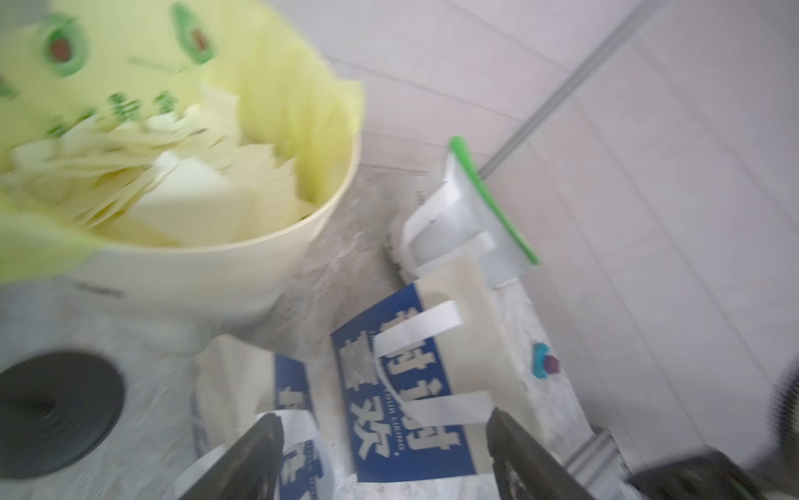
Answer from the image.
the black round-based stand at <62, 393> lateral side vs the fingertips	left
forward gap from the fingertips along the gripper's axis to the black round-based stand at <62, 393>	135 millimeters
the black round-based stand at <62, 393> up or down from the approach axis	down
